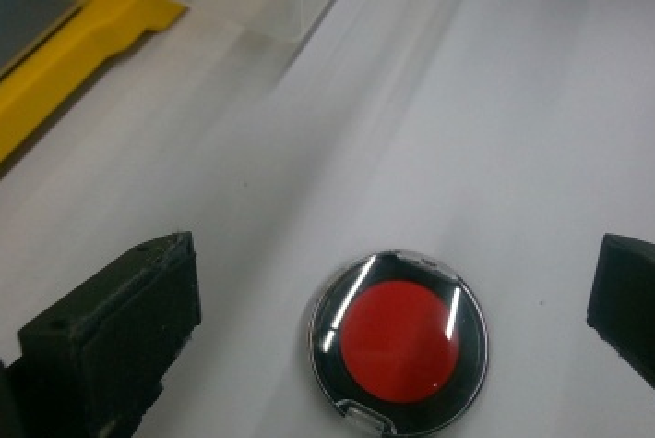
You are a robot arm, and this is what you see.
1. For the small round red-centred disc, is its width over 6.3 centimeters? Reply YES or NO.
NO
